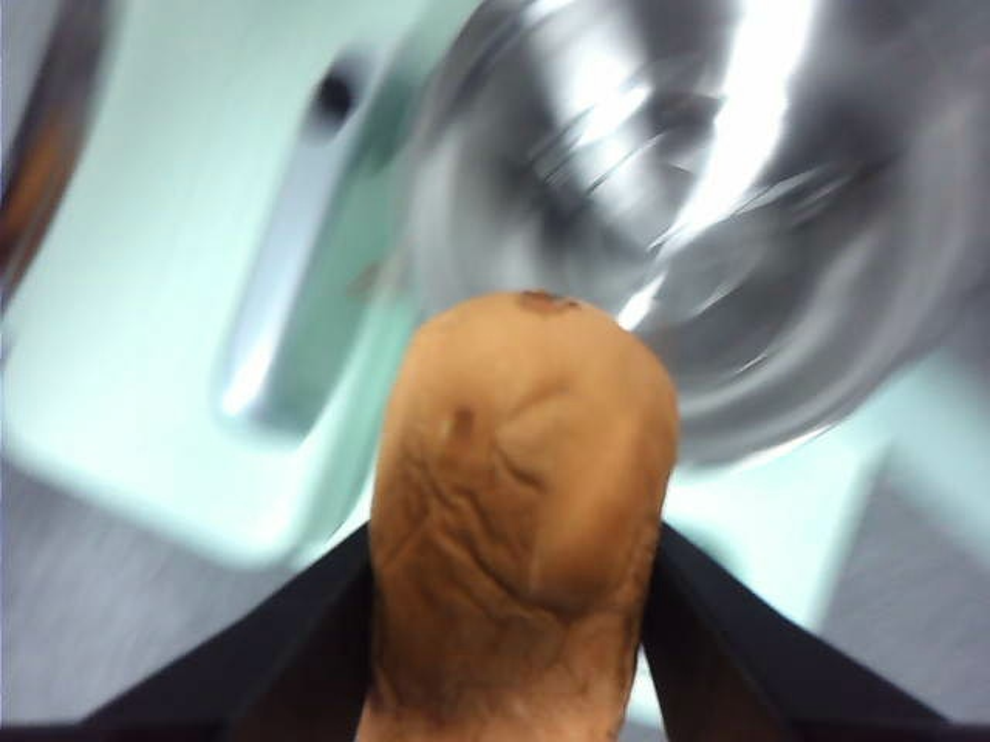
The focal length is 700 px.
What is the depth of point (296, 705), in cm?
8.1
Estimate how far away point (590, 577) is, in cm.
8.6
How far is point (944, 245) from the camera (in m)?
0.177
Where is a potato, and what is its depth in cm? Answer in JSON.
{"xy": [525, 512], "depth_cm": 8.5}
